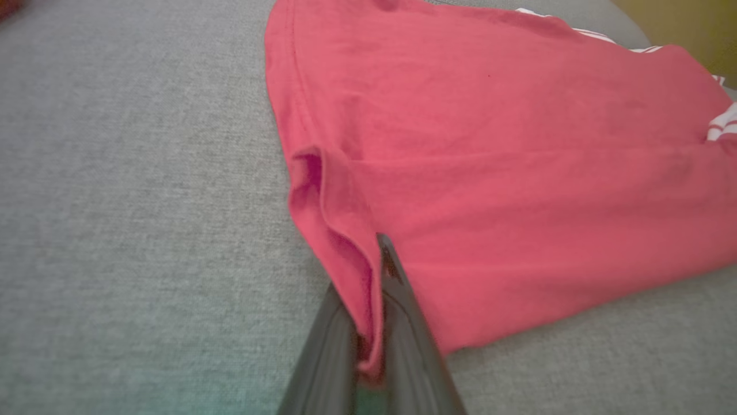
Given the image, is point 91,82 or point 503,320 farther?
point 91,82

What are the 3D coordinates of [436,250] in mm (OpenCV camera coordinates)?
(25, 11, 105)

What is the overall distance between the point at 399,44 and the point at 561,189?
0.130 meters

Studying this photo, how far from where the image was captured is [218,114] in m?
0.119

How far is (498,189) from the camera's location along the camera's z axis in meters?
0.120

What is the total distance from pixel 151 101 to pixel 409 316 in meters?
0.136

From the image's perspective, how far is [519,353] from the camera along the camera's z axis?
0.092 metres

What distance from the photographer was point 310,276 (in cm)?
9.2

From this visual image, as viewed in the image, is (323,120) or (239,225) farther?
(323,120)

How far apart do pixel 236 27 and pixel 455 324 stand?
0.193 meters

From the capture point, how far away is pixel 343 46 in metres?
0.164

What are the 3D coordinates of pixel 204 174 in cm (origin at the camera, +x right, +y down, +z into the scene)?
(-6.0, -1.7, 10.3)

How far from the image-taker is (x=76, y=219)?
8.7 cm

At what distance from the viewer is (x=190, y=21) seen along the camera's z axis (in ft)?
0.517

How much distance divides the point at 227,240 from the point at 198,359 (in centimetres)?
3.6

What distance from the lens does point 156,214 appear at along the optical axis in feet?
0.303

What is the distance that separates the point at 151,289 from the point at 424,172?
103mm

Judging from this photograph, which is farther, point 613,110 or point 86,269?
point 613,110

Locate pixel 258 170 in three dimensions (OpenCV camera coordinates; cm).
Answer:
(-4.2, -1.9, 10.8)

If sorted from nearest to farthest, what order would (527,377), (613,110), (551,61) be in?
(527,377) < (613,110) < (551,61)

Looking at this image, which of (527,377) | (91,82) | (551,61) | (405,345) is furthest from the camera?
(551,61)

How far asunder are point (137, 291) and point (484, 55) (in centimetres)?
22.5

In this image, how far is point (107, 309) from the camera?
7.7 centimetres
